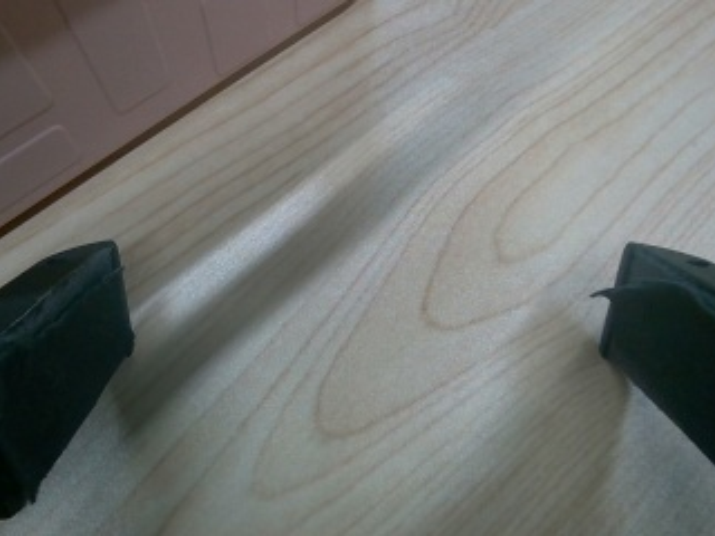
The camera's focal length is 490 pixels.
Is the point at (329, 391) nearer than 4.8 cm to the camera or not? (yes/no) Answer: no
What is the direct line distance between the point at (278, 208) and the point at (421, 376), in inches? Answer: That's roughly 1.8 in.
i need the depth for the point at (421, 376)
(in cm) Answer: Looks like 9.5 cm.
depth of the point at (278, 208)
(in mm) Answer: 107 mm.
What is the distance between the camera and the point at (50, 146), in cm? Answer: I'd say 9.1 cm.
